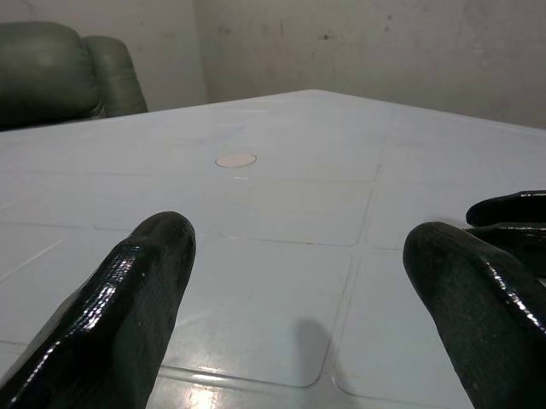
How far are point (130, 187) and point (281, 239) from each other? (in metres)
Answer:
0.194m or so.
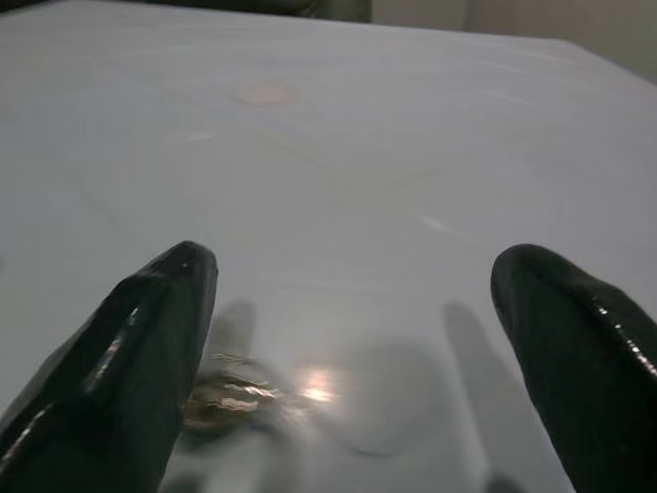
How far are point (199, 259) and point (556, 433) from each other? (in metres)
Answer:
0.074m or so.
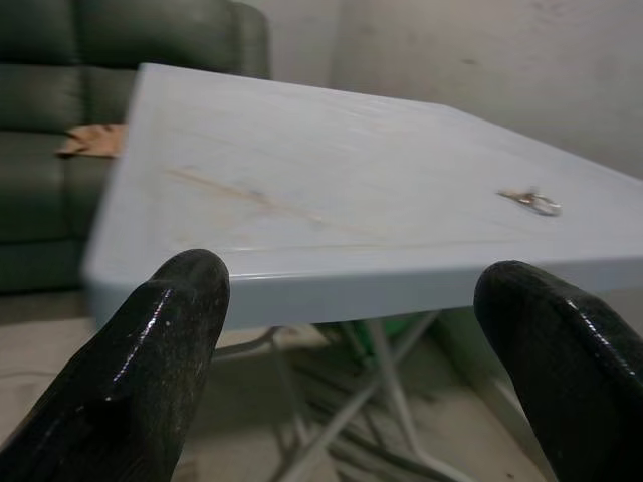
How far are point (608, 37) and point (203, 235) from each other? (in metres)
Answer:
0.979m or so.
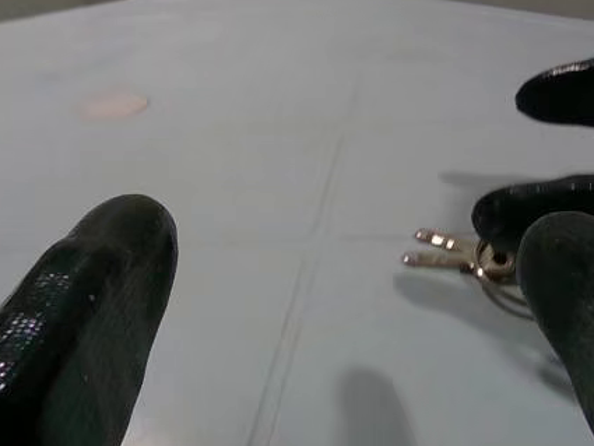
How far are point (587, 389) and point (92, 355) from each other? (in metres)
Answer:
0.070m or so.
